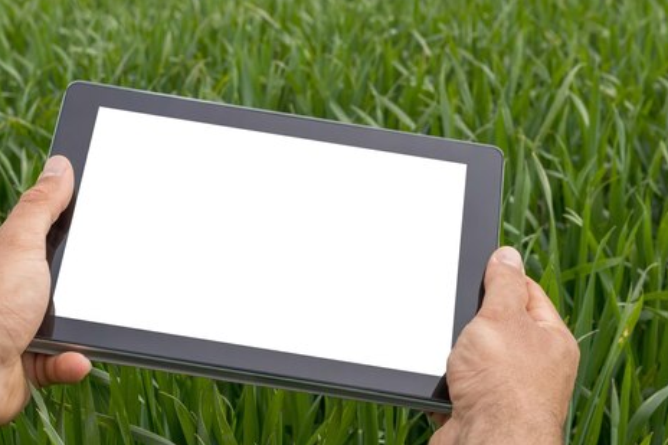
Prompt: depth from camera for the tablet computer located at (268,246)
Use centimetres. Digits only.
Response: 91.3

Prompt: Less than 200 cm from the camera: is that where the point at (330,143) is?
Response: yes

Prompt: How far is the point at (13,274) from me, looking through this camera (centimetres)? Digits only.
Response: 88.7

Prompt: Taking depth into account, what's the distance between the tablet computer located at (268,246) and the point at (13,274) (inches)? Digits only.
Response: 5.6

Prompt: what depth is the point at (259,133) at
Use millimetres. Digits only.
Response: 945

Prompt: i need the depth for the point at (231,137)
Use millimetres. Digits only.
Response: 942

